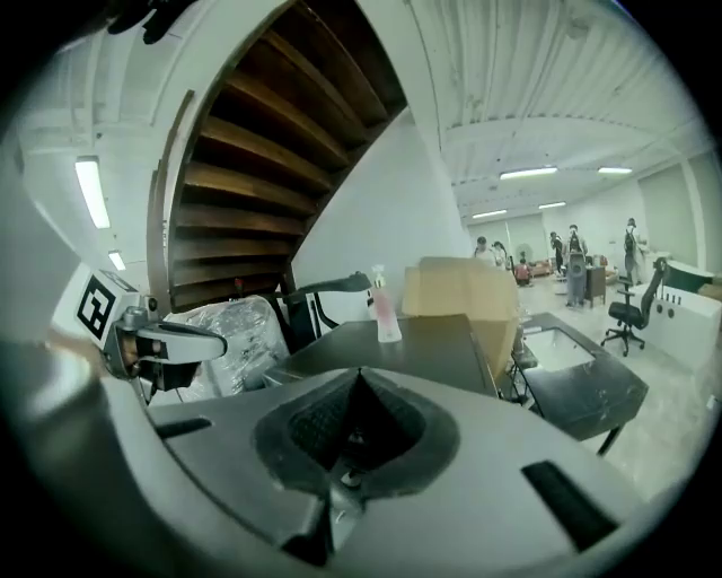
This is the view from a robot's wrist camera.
nearer item, the box located at 461,294 vs the pink bottle located at 385,307: The pink bottle
the spot at pixel 452,315 depth value: 0.672 m
depth reading for the dark table located at 428,344: 0.468 m
the spot at pixel 251,304 minus the spot at pixel 329,347 depth: 0.114 m
distance from the pink bottle located at 385,307 to the dark table located at 428,344: 0.174 m
the spot at pixel 281,339 depth from viewpoint: 0.839 m
distant one of the spot at pixel 433,203, the spot at pixel 275,366: The spot at pixel 433,203
the box located at 461,294 → the spot at pixel 452,315 length: 0.125 m
